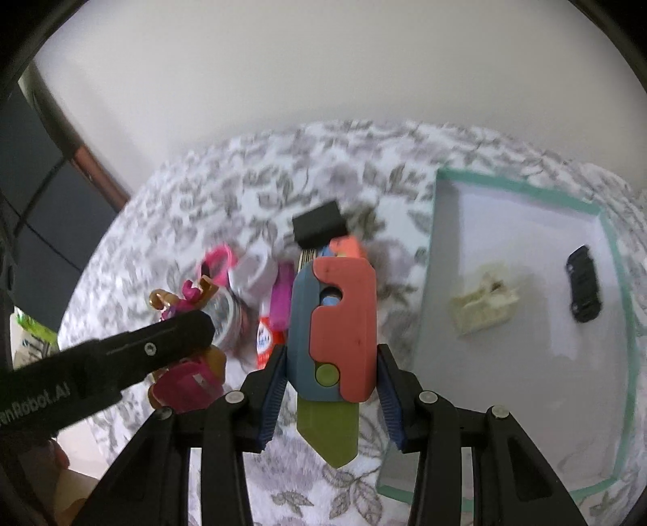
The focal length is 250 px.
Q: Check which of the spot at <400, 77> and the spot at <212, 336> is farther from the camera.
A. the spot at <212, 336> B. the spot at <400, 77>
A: B
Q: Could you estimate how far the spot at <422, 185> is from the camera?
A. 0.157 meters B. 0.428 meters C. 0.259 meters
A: C
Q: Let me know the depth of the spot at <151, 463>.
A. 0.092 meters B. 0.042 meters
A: B
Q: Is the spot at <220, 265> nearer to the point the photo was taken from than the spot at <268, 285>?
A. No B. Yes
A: A
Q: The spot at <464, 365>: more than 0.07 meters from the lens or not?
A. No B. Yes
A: B
